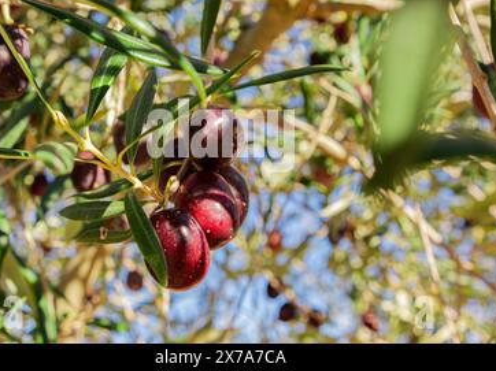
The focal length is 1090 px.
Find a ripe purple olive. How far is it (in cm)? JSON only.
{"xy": [181, 248], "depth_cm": 28.6}
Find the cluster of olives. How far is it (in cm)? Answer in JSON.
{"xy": [193, 195], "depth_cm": 30.1}
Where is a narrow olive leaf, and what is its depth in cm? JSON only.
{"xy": [117, 39], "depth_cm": 26.8}
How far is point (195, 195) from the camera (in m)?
0.301
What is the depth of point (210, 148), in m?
0.304
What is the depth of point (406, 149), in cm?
17.6
